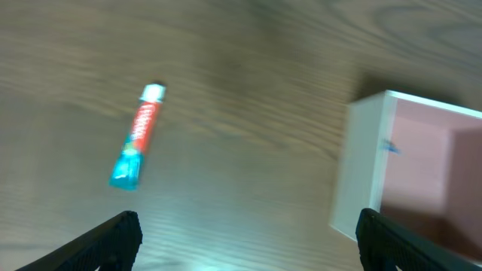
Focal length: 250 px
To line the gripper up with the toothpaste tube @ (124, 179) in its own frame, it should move 16 cm to the left and 12 cm down.
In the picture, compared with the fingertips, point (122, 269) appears lower.
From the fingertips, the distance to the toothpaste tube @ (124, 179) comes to 28 cm.
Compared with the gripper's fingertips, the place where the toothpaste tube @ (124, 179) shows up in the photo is higher.
